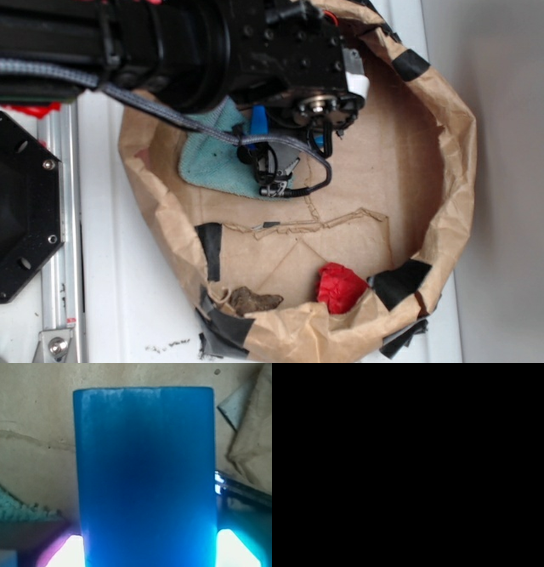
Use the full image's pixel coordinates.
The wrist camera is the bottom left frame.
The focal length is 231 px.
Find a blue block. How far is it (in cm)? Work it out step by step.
Position in the image: (145, 507)
Opposite edges: (79, 505), (215, 501)
Size in the image = sqrt((215 - 79)^2 + (505 - 501)^2) = 136 px
True size: about 2.9 cm
Depth = focal length * true size / size in the image = 231 * 2.9 / 136 = 4.9 cm
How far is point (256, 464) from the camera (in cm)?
6.1
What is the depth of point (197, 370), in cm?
6.1
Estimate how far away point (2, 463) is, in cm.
6.1
